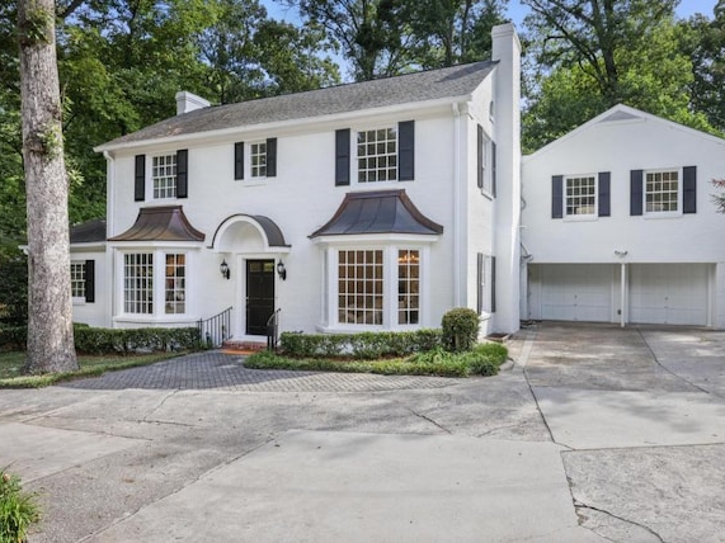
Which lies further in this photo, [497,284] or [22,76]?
[497,284]

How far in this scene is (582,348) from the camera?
41.9 ft

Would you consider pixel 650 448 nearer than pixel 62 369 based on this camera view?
Yes

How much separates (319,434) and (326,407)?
128 centimetres

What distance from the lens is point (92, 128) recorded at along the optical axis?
20230 mm

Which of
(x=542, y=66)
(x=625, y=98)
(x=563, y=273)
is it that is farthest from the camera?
(x=542, y=66)

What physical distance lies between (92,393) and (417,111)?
358 inches

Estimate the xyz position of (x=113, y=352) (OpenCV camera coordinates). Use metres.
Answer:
(-6.72, 2.18, 13.81)

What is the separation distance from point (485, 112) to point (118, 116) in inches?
528

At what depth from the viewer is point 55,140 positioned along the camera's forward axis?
1068cm

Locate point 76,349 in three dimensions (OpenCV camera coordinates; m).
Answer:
(-7.81, 2.14, 13.99)

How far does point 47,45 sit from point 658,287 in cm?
1925

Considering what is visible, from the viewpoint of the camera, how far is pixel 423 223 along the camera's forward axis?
470 inches

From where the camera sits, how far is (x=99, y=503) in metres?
4.47

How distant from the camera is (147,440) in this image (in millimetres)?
6260

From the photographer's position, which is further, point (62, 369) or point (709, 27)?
point (709, 27)

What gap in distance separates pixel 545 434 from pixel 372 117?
8926mm

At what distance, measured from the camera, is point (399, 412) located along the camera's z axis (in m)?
7.21

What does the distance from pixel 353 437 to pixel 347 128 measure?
8.89 m

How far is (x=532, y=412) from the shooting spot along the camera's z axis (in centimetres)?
703

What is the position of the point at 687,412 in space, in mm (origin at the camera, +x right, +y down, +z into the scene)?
(4457, 1942, 6891)

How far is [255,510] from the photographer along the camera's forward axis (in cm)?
426

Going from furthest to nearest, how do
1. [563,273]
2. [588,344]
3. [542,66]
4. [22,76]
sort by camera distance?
[542,66]
[563,273]
[588,344]
[22,76]
